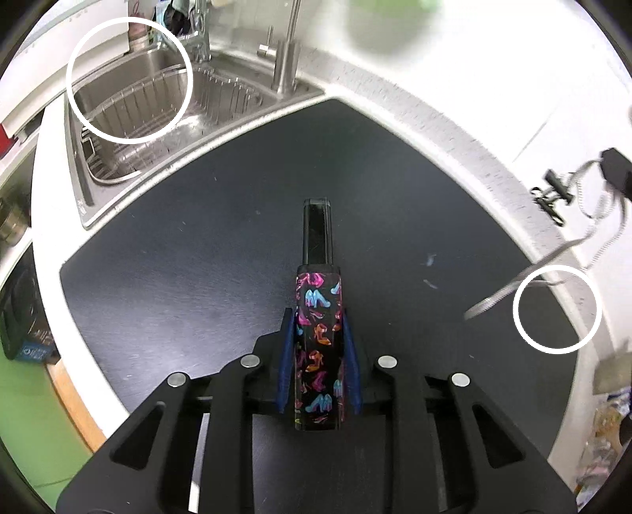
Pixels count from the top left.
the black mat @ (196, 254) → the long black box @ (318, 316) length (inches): 5.0
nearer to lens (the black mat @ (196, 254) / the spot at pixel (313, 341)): spot at pixel (313, 341)
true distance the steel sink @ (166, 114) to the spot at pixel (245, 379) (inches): 23.4
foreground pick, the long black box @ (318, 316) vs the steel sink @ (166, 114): long black box
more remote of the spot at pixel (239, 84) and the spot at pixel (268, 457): spot at pixel (239, 84)
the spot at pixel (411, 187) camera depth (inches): 10.5
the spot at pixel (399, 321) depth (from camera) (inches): 7.5
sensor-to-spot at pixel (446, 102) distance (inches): 10.7
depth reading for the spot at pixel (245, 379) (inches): 2.7
